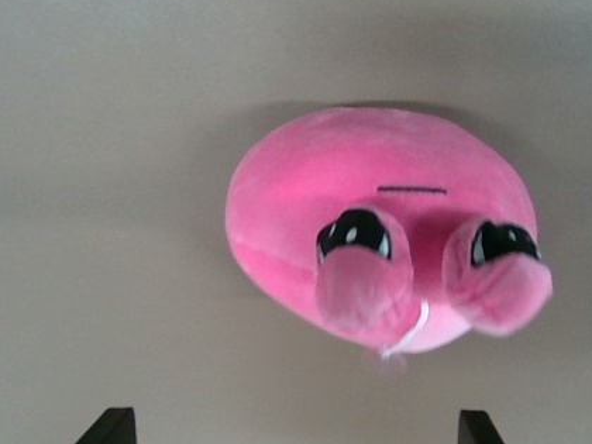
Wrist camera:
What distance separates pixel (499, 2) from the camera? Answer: 35.7 centimeters
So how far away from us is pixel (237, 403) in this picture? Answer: 48.8 centimeters
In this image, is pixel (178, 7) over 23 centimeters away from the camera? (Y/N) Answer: Y
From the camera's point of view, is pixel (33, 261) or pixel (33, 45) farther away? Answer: pixel (33, 261)
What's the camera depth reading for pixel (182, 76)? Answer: 38.5 centimeters
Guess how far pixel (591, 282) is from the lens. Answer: 43.0 centimeters
